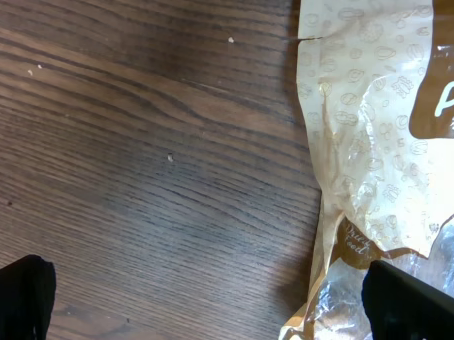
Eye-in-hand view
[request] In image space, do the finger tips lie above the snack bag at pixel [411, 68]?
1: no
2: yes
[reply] 1: no
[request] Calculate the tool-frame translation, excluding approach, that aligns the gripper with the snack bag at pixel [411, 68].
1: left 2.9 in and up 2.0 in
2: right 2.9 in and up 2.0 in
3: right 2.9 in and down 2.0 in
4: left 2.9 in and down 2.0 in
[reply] 2: right 2.9 in and up 2.0 in
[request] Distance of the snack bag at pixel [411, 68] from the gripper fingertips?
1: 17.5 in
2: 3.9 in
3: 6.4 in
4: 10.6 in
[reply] 2: 3.9 in
